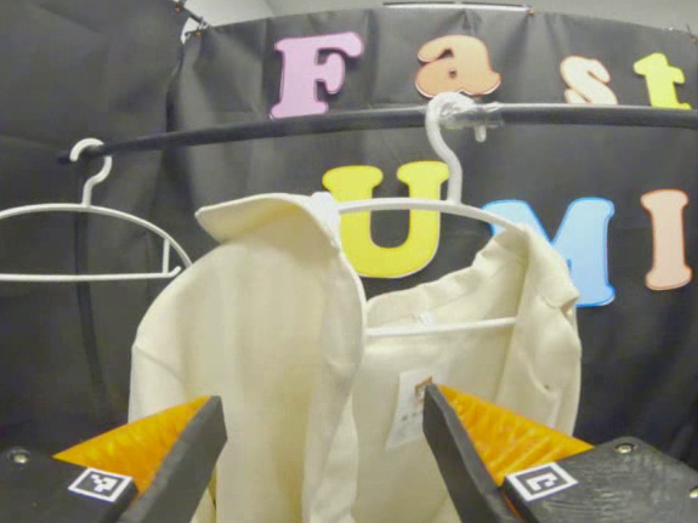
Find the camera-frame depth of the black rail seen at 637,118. Relative to the camera, the black rail seen at 637,118 sits at a depth of 9.7 inches.
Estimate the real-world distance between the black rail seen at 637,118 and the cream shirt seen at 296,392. Taking depth into account, the black rail seen at 637,118 and the cream shirt seen at 296,392 are 14.3 inches apart.
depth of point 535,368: The distance between the lens and point 535,368 is 11.3 inches.
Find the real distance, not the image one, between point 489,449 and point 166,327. Between point 489,449 and point 166,327, the distance is 7.4 inches.
